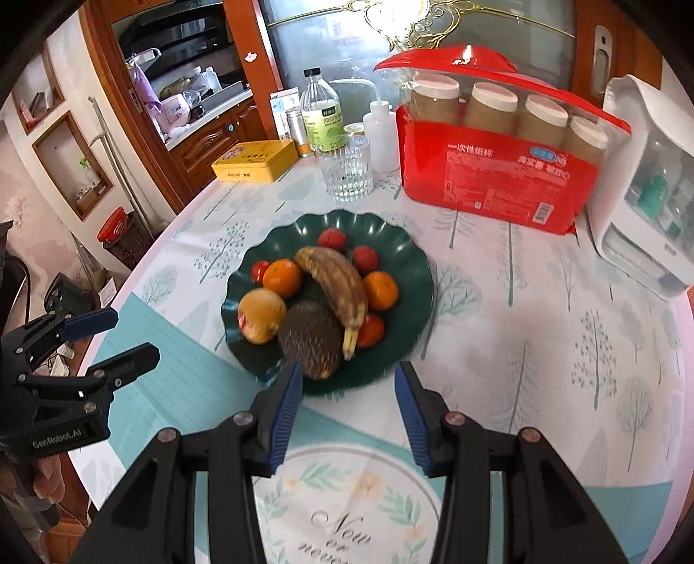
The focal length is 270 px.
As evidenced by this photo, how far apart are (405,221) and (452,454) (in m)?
0.335

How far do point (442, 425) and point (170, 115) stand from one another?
1.539m

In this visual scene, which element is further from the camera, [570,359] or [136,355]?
[570,359]

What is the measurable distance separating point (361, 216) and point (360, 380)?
0.212 metres

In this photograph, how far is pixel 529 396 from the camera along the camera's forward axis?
0.210 meters

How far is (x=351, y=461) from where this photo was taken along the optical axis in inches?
8.27

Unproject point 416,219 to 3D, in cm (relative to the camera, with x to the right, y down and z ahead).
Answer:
(9.8, -11.3, 35.9)

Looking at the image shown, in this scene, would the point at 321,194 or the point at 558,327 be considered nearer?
the point at 558,327

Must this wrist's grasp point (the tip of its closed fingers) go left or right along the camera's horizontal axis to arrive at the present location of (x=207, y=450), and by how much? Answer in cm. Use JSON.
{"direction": "left", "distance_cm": 4.6}

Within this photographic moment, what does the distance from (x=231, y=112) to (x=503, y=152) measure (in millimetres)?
1560

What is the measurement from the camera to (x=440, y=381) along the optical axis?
0.238 m

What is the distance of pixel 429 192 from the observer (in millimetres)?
349

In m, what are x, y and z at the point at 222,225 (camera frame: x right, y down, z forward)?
(-0.223, -0.131, 0.422)

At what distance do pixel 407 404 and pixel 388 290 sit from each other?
0.570 feet

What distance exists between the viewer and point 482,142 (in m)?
0.238

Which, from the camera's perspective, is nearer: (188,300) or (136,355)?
(136,355)

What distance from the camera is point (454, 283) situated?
293mm

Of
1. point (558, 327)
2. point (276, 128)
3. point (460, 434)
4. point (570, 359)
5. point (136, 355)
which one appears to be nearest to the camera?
point (460, 434)

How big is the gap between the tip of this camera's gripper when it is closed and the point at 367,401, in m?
0.127

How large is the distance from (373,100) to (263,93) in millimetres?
271

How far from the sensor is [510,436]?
70 millimetres

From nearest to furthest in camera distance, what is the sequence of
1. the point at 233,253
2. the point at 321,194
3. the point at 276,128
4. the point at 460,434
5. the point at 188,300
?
the point at 460,434
the point at 188,300
the point at 233,253
the point at 321,194
the point at 276,128

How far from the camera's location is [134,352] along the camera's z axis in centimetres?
11.9

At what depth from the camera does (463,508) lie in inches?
1.68

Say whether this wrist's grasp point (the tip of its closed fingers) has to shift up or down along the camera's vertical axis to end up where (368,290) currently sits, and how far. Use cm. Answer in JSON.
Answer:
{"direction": "up", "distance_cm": 4.5}

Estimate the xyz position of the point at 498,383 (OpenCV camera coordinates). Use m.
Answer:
(0.151, 0.085, 0.225)

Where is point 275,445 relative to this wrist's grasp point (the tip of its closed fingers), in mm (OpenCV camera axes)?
(-24, 10, -57)
